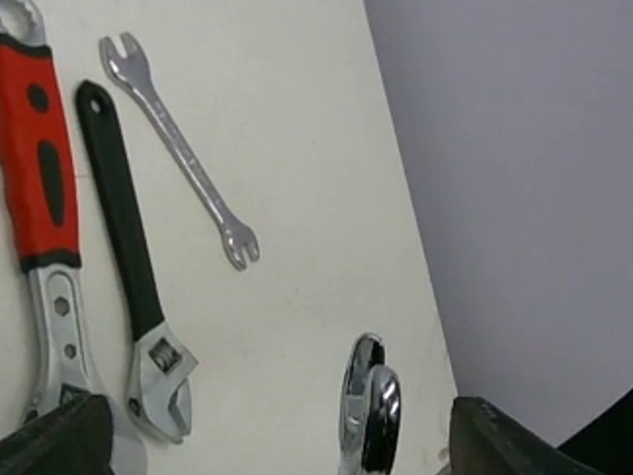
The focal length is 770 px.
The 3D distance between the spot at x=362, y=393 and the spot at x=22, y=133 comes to 27.2 cm.
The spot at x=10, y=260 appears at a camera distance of 33.5 cm.
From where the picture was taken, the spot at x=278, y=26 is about 58.7 cm away.
